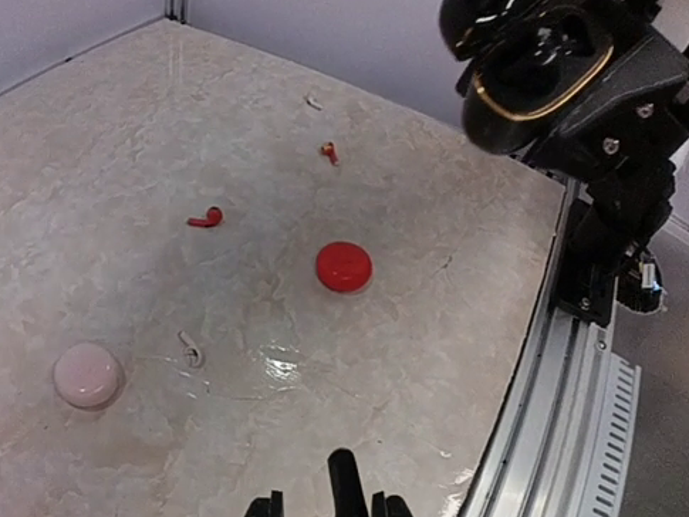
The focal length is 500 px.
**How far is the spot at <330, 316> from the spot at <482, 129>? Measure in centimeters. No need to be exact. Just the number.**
30

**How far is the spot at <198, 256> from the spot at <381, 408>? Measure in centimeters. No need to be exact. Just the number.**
20

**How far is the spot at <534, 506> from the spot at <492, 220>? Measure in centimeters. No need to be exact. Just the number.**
31

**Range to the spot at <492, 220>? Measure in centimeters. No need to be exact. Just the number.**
54

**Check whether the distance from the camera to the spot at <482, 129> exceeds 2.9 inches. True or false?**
true

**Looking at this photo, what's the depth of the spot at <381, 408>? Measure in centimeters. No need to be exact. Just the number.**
36

